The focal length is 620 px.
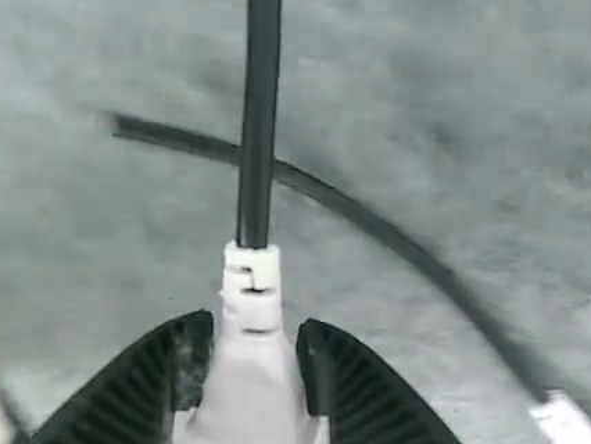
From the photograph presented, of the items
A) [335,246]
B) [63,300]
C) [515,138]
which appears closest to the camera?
[515,138]

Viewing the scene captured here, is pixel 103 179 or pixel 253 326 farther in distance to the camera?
pixel 103 179

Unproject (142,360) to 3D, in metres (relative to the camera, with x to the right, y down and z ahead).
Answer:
(-0.027, 0.024, 0.109)

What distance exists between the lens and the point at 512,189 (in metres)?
0.140

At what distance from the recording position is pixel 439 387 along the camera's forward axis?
0.171 metres

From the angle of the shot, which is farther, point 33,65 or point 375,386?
point 33,65

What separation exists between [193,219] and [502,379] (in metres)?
0.091

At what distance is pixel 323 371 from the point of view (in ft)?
0.373

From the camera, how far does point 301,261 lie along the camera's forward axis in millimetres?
160

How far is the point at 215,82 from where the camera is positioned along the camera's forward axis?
0.463 ft

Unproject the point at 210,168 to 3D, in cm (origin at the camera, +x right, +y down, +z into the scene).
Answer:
(-2.1, -1.3, 15.2)

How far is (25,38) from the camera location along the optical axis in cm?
14.5

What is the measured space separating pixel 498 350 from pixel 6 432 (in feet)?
0.519

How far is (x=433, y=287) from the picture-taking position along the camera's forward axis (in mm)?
156

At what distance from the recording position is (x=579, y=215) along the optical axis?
14.0cm

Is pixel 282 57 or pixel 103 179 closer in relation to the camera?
pixel 282 57

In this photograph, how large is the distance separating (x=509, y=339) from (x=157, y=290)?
0.094 m

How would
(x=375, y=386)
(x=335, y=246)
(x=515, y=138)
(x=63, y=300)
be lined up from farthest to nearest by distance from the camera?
(x=63, y=300)
(x=335, y=246)
(x=515, y=138)
(x=375, y=386)

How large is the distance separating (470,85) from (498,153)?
17mm

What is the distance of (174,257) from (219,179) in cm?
2.8

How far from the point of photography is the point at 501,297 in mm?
154

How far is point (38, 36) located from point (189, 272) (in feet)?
0.223

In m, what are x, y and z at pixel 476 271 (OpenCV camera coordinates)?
(0.044, 0.012, 0.152)
